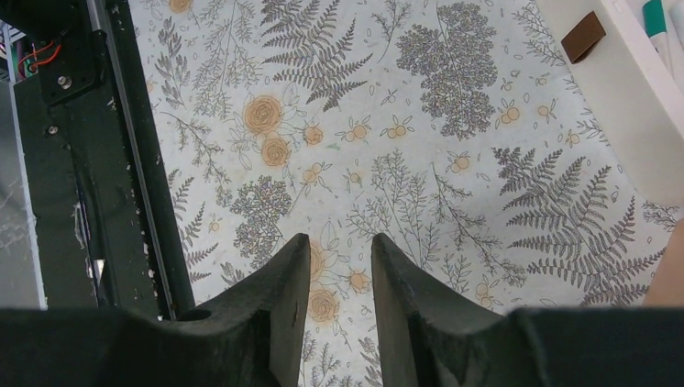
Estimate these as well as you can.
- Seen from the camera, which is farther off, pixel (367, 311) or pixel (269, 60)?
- pixel (269, 60)
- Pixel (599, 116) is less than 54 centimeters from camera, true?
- yes
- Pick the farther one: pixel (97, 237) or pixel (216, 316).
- pixel (97, 237)
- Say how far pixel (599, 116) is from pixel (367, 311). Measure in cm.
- around 24.5 centimeters
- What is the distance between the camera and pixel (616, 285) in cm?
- around 29.7 centimeters
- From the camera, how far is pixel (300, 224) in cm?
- around 35.7 centimeters
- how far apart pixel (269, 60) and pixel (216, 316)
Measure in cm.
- around 36.2 centimeters
